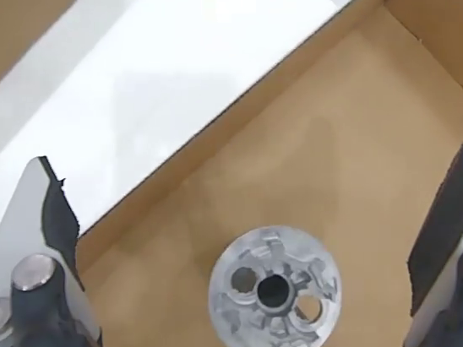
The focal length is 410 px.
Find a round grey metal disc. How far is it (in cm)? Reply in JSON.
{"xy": [273, 288], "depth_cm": 17.2}
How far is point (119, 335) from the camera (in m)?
0.214
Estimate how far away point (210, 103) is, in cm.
23.8
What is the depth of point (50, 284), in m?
0.077
